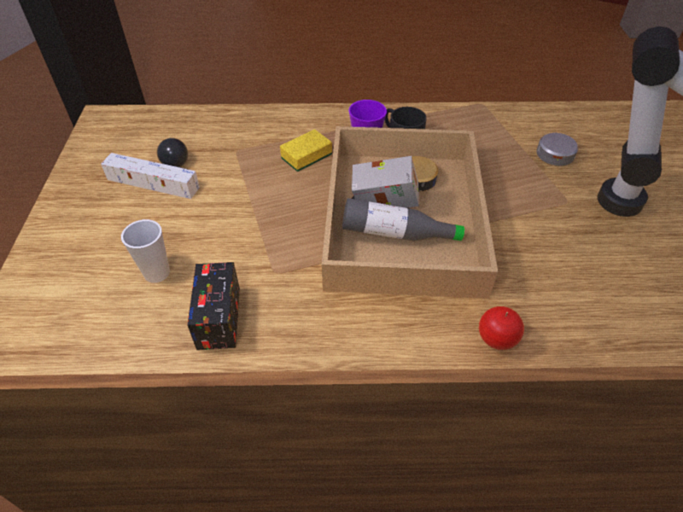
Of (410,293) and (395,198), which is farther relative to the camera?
(395,198)

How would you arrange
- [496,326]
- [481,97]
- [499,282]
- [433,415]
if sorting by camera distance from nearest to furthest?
[433,415], [496,326], [499,282], [481,97]

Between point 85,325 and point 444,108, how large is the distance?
3.153 feet

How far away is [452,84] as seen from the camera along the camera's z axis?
275.0 centimetres

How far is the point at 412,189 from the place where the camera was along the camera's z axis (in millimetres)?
1036

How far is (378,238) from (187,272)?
1.219 feet

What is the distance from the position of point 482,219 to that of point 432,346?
0.264 meters

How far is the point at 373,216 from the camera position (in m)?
1.016

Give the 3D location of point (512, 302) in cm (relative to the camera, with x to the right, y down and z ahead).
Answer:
(30.6, 8.3, 97.9)

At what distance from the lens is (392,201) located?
3.517 feet

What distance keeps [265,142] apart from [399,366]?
0.655m

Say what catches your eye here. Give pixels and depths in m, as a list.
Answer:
- ball (172, 152): 1.175 m
- sponge (306, 150): 1.207 m
- bottle (396, 222): 1.020 m
- cup (149, 253): 0.941 m

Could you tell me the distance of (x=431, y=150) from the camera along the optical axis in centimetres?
122.5

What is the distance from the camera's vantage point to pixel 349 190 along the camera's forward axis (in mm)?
1170

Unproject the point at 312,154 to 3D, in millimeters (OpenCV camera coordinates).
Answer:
(-63, -226, 1210)

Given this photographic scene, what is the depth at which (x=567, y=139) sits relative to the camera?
123.9 cm

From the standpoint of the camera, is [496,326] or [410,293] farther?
[410,293]

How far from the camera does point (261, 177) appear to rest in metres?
1.202
